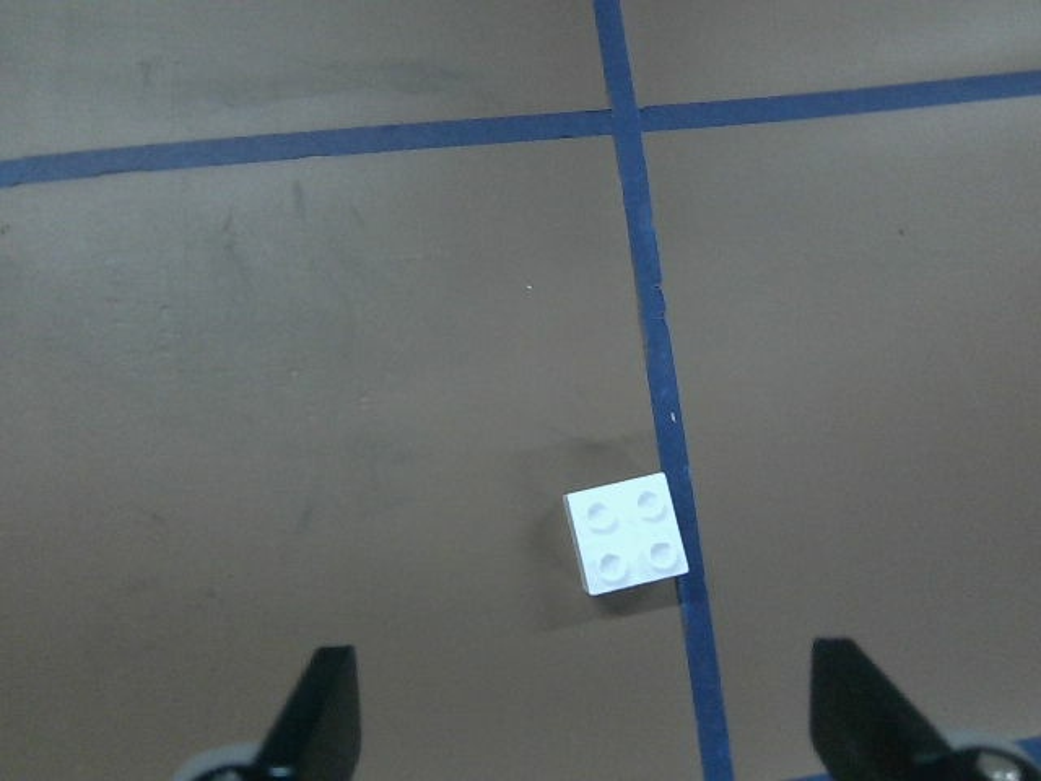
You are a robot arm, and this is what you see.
In reality, the white block located at x=627, y=541 is 0.03 m wide.
Looking through the camera, the white block located at x=627, y=541 is about 0.23 m away.
